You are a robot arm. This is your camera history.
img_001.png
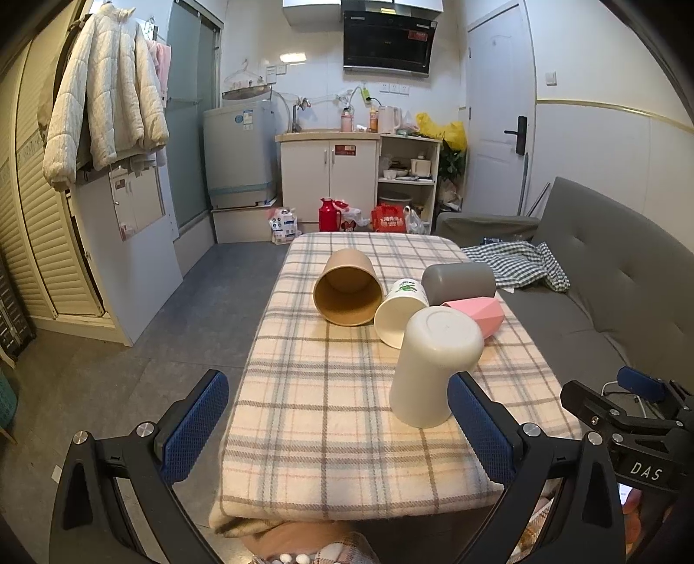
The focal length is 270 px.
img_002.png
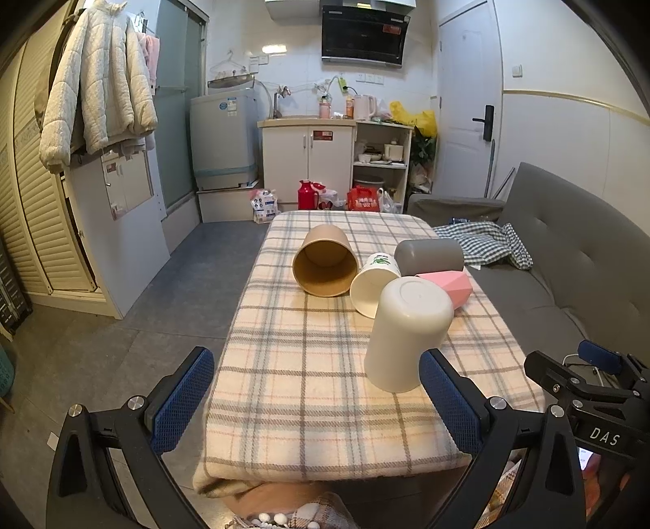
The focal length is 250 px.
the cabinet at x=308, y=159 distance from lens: 70.4 inches
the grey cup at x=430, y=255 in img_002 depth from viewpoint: 13.6 inches
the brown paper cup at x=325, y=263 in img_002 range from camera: 16.2 inches
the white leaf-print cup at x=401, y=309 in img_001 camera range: 11.9 inches
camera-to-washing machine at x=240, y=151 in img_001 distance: 62.7 inches
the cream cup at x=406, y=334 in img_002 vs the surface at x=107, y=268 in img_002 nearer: the cream cup at x=406, y=334 in img_002
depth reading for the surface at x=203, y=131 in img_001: 58.5 inches
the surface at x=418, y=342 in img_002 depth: 7.3 inches
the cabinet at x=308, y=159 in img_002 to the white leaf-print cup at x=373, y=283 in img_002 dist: 69.1 inches
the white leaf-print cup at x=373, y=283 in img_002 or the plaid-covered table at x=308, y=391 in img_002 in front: the plaid-covered table
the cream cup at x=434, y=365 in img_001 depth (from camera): 7.2 inches
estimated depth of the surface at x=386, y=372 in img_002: 8.5 inches
